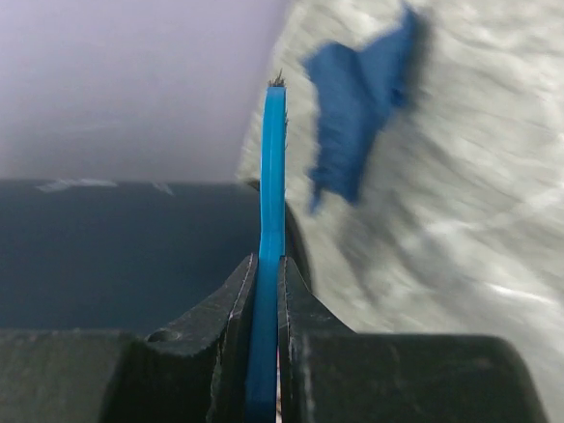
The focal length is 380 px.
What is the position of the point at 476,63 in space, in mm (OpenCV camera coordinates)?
(92, -70, 178)

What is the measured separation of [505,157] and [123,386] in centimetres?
17.9

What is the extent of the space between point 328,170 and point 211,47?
187 millimetres

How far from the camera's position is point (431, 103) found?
20.1 centimetres

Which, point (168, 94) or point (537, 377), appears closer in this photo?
point (537, 377)

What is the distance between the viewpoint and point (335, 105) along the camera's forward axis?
25.4cm

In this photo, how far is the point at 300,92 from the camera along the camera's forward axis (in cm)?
31.4

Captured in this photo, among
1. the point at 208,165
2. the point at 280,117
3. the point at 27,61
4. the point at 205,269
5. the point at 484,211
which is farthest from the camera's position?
the point at 208,165

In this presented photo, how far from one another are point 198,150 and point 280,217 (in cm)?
31.3

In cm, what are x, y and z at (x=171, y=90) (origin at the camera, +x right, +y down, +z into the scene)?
(-10.9, -12.0, 37.6)

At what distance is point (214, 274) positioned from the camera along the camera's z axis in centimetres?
27.2

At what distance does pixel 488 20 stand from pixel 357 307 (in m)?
0.18

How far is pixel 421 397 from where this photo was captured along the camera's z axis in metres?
0.03

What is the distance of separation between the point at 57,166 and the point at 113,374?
1.369 ft

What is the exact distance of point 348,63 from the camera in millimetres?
247

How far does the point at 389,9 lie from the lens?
0.23 metres

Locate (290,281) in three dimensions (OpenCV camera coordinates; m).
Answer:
(0.002, 0.021, 0.113)

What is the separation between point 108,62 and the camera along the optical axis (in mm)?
340

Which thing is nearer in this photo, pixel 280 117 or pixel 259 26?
pixel 280 117

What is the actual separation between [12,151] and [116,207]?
17.3 cm

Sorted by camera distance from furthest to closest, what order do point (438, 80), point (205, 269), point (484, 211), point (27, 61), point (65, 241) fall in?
point (27, 61) > point (205, 269) > point (65, 241) > point (438, 80) > point (484, 211)

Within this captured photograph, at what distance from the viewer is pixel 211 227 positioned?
0.29 meters
